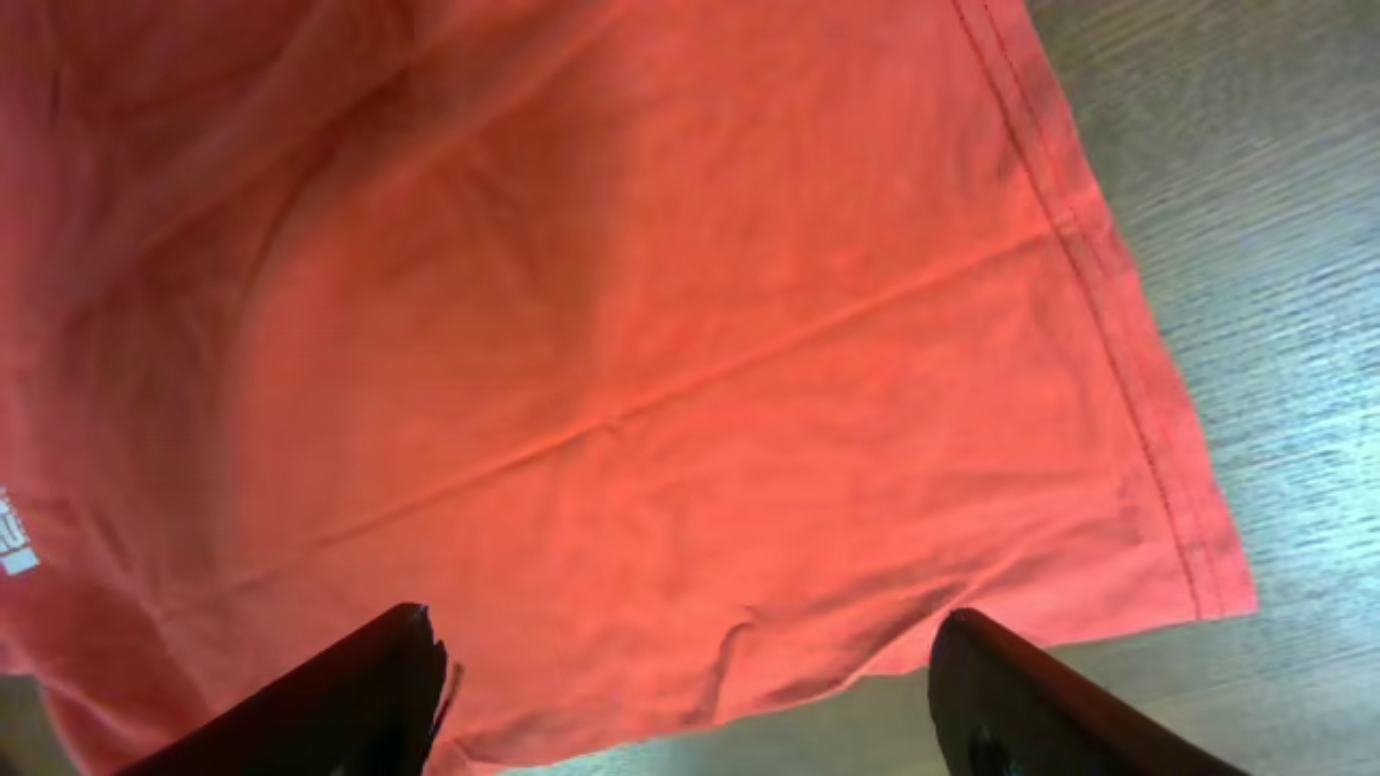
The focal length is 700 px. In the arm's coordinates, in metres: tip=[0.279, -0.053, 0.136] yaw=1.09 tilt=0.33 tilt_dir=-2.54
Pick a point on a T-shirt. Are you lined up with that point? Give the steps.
T-shirt: at (583, 322)
Going straight down, the gripper lands at: (815, 375)
Offset right in the image ≈ -0.083 m
Offset up in the image ≈ 0.012 m
Image right, in the arm's axes = (cos(yaw), sin(yaw)) = (cos(1.09), sin(1.09)) = (0.462, 0.887)
Image up, in the arm's axes = (-sin(yaw), cos(yaw)) = (-0.887, 0.462)
Move = offset right * image right + offset up * image up = -0.083 * (0.462, 0.887) + 0.012 * (-0.887, 0.462) = (-0.049, -0.068) m
Goal = tip + move = (0.279, -0.053) + (-0.049, -0.068) = (0.230, -0.121) m
Length of the move = sqrt((-0.049)^2 + (-0.068)^2) = 0.084 m
Lined up (within 0.02 m)? 0.084 >= 0.02, so no
